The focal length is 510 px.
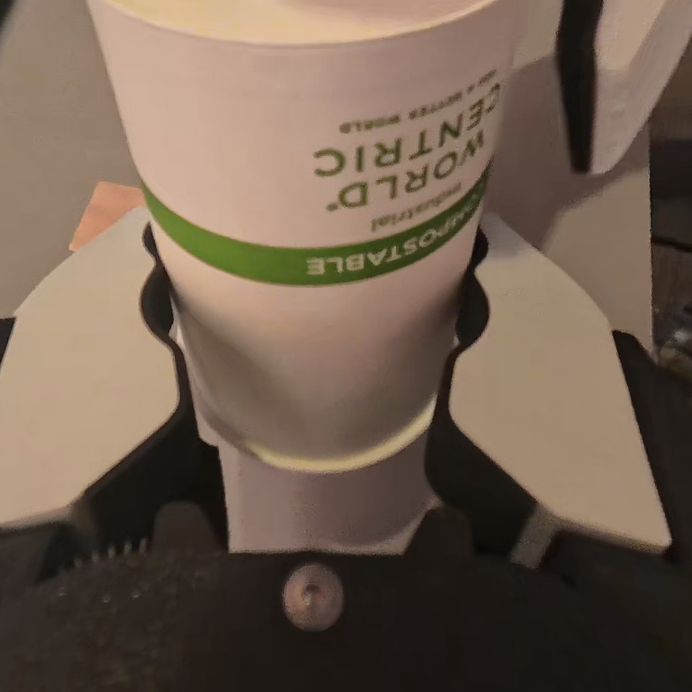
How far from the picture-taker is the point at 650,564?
0.064 meters

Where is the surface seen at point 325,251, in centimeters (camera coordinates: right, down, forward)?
(-0.4, -1.5, 7.6)

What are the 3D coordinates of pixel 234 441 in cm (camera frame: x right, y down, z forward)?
(-2.9, 2.1, 13.1)

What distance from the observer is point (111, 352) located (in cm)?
8.0

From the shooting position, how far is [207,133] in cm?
6.1

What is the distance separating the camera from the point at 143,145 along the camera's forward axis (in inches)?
2.76

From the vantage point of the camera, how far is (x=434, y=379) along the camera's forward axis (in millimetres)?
126

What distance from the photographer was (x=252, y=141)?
61 millimetres

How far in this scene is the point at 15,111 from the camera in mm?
292

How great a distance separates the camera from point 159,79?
5.7 centimetres

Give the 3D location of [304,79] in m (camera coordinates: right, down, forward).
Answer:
(-0.005, -0.031, 0.054)

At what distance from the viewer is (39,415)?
0.071 meters
